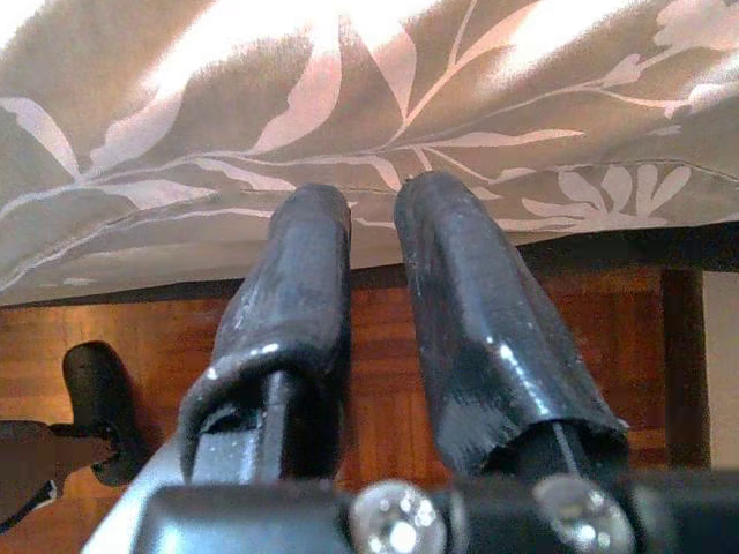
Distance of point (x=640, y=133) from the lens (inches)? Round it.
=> 6
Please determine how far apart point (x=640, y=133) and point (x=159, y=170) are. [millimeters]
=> 171
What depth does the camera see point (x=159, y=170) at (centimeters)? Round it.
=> 16
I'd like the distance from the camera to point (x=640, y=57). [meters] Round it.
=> 0.14
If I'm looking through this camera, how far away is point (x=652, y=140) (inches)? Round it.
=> 7
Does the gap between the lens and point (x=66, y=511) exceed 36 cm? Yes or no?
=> yes
